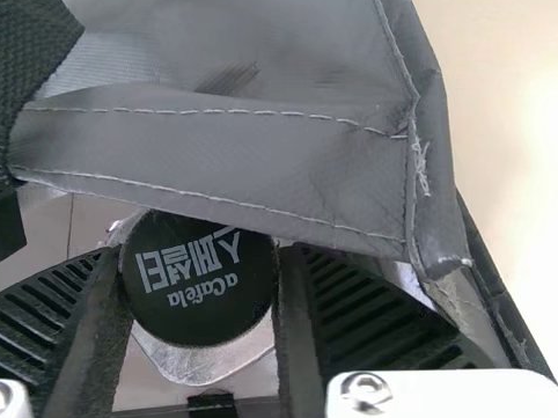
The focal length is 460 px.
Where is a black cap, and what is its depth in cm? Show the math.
Position in the image: (199, 278)
Endpoints: (121, 268), (270, 299)
Size in pixels = √((270 − 121)² + (299 − 268)²) = 152 px
True size ≈ 3.6 cm
Depth = focal length × true size / size in pixels = 460 × 3.6 / 152 = 10.9 cm
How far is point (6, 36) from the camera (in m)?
0.11
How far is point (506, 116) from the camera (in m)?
0.28
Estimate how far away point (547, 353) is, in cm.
24.8
